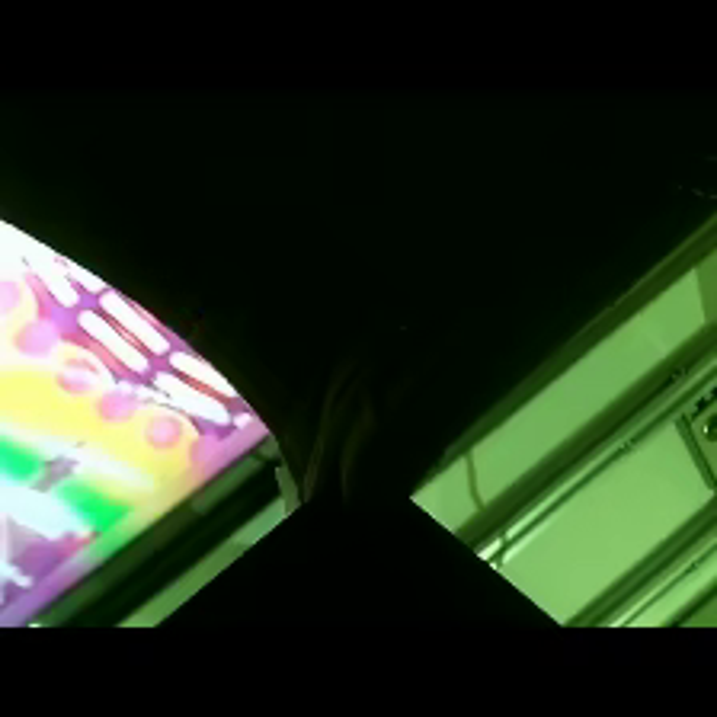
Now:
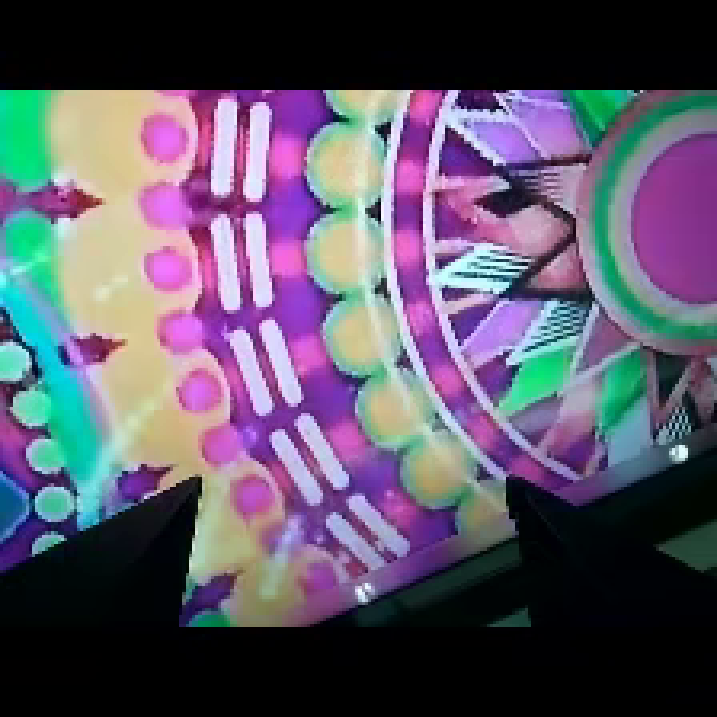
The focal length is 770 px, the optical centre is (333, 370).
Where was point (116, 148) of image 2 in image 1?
out of view
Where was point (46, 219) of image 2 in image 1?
out of view
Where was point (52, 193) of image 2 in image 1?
out of view
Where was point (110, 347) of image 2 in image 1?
out of view
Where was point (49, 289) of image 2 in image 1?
out of view
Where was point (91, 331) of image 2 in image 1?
out of view
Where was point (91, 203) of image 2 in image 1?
out of view
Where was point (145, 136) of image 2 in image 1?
out of view
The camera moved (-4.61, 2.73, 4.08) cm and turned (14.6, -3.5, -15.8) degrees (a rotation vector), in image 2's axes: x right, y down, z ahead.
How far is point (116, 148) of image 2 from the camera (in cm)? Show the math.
Same point in image 1: out of view, so can't triangulate
Depth ≈ 29.5 cm
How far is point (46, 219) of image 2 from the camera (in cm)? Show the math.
Same point in image 1: out of view, so can't triangulate
Depth ≈ 29.4 cm
